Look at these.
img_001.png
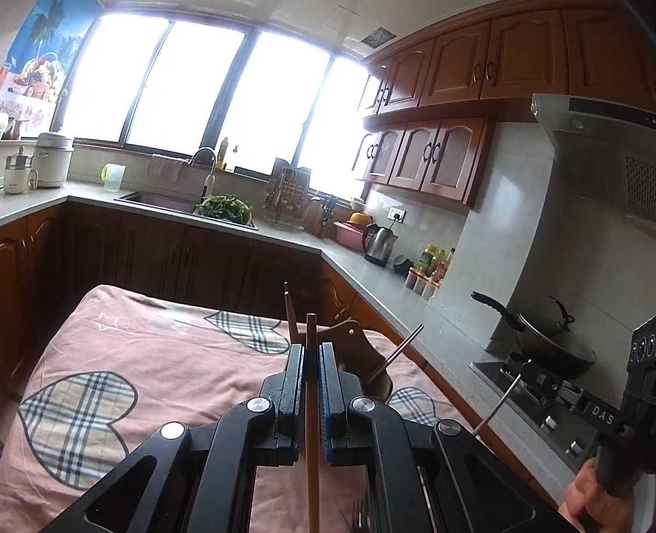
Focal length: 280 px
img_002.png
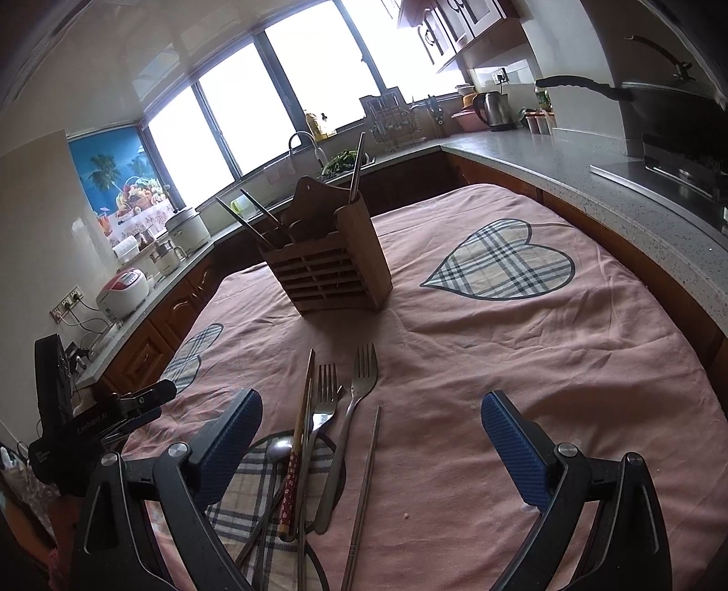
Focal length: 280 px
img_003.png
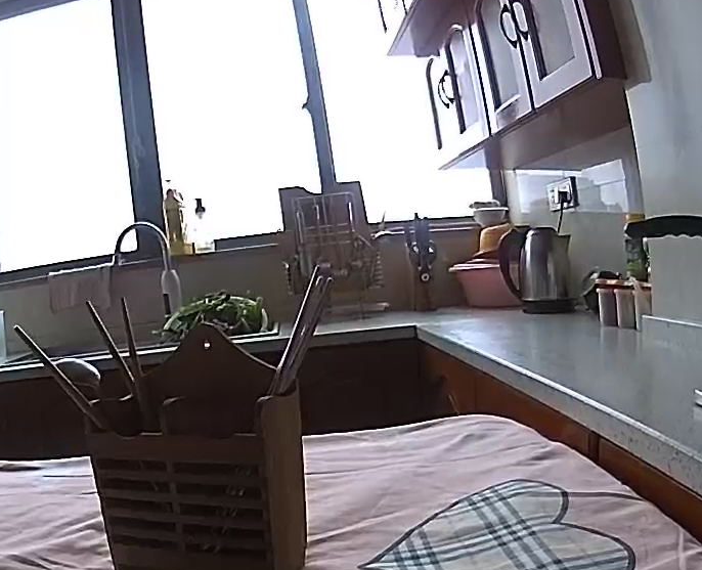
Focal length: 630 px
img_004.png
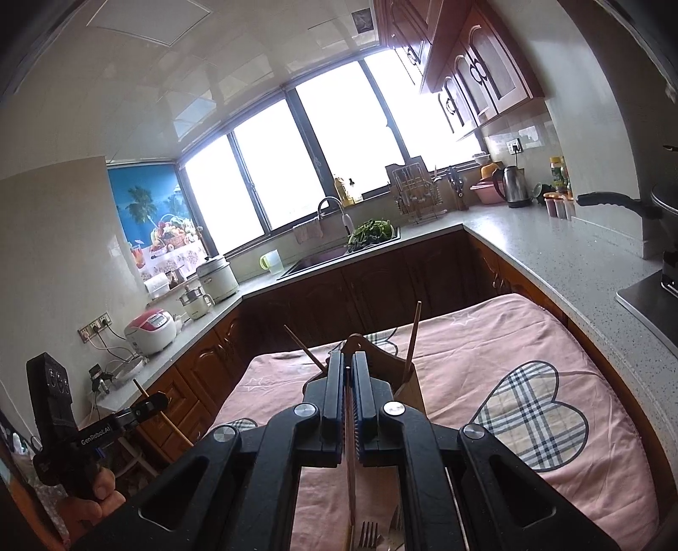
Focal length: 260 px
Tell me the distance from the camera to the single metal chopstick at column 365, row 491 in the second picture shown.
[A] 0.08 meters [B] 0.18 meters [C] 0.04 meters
[B] 0.18 meters
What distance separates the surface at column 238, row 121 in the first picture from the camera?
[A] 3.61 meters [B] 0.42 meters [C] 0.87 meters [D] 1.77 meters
[D] 1.77 meters
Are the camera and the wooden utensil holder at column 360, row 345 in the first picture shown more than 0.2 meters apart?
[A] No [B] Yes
[B] Yes
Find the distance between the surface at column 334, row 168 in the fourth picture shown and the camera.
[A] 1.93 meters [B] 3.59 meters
[A] 1.93 meters
